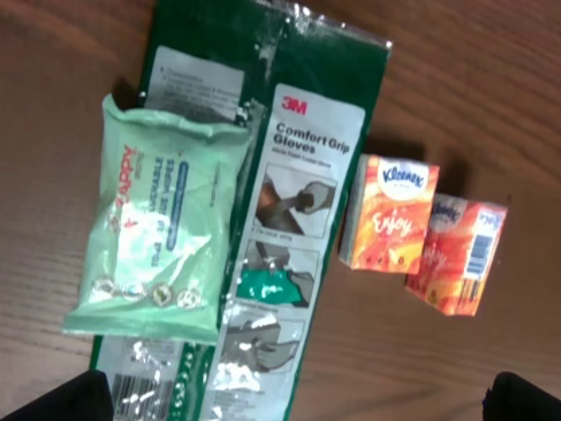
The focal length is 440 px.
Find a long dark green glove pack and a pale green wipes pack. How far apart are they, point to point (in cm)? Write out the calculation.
Long dark green glove pack: pixel (267, 67), depth ≈ 25.1 cm
Pale green wipes pack: pixel (171, 163), depth ≈ 22.6 cm
Offset in the image plane ≈ 7.6 cm
Depth offset = 25.1 - 22.6 = 2.5 cm
Straight-line distance = √(offset in the image plane² + depth offset²) = √(7.6² + 2.5²) = 8.0 cm
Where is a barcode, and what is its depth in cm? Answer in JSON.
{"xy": [140, 394], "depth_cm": 27.2}
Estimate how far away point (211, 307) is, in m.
0.256
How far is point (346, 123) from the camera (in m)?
0.269
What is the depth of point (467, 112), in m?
0.308
